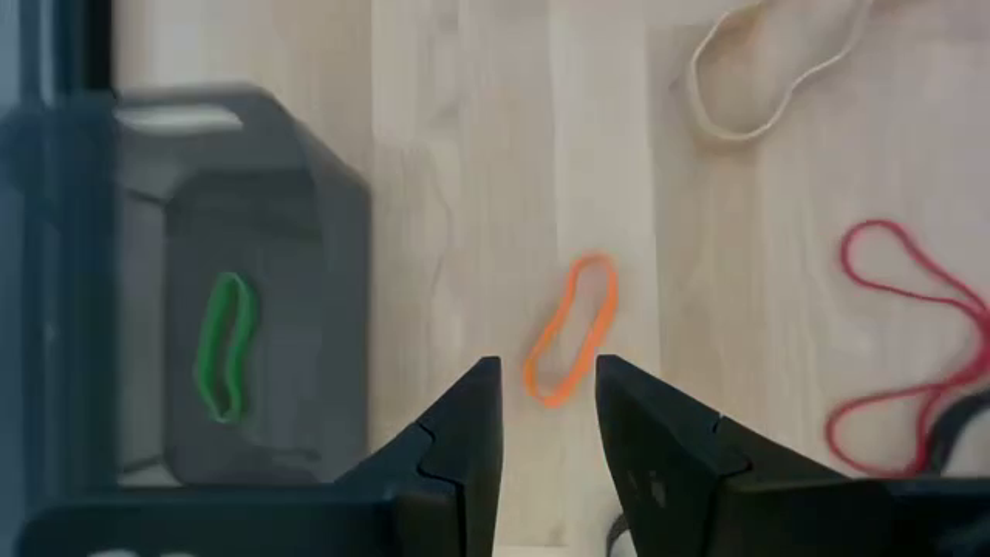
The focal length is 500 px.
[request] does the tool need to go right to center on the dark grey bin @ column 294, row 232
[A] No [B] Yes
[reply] A
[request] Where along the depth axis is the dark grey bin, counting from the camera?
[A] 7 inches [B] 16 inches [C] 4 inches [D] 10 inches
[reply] D
